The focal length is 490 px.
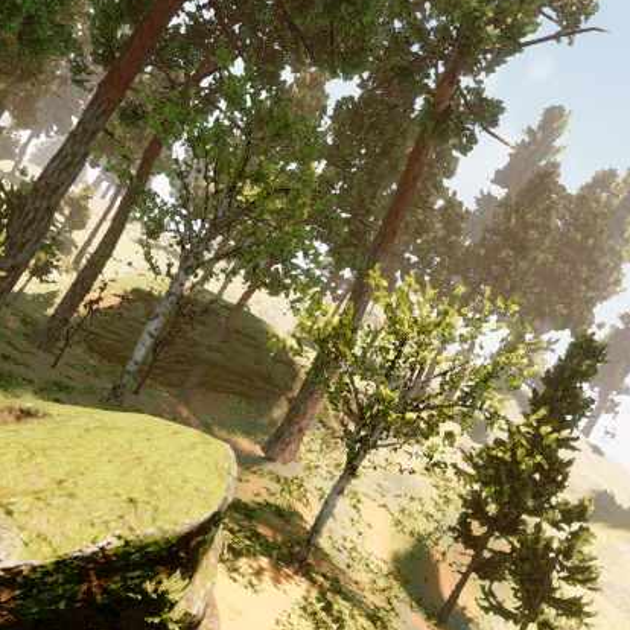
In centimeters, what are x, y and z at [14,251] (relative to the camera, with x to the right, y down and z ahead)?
(-1083, -215, 1859)

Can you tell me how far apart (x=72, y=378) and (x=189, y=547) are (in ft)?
68.4

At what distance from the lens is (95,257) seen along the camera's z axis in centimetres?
2804

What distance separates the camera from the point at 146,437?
8.01m

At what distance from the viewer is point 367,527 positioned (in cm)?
2610

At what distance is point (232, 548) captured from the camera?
13.3 m

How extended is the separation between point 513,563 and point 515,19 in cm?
2380

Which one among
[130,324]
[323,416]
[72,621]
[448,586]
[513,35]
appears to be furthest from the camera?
[323,416]

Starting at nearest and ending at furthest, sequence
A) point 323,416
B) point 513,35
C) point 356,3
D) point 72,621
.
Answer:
point 72,621
point 356,3
point 513,35
point 323,416

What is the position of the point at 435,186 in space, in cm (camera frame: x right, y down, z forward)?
(1234, -1266, 5014)

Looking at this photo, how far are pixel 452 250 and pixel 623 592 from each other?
36.9 meters

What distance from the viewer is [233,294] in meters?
68.5

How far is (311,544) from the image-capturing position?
46.0ft

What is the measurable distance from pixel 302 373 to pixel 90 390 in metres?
21.0

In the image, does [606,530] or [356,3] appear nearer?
[356,3]

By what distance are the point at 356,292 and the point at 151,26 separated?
1550 centimetres

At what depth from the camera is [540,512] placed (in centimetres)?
2256

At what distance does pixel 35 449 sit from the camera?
6.48 metres

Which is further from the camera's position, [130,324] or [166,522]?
[130,324]

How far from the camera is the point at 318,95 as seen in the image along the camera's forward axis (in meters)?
56.9

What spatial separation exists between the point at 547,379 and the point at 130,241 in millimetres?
70974

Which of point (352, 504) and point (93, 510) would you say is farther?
point (352, 504)

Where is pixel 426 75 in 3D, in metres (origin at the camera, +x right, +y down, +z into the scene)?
(5.58, -11.58, 25.03)
